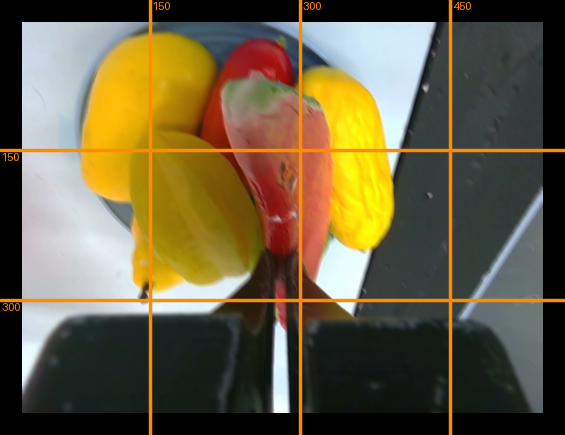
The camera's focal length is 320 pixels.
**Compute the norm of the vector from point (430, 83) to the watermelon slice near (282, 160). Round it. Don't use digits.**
fifteen centimetres

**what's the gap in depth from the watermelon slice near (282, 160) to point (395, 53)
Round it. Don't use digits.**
nine centimetres

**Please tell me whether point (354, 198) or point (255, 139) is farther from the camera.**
point (354, 198)

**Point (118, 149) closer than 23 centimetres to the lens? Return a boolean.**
true

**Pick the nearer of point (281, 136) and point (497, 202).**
point (281, 136)

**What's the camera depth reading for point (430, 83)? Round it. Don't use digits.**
twenty-one centimetres

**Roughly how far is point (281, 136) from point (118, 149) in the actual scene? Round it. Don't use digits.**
twelve centimetres

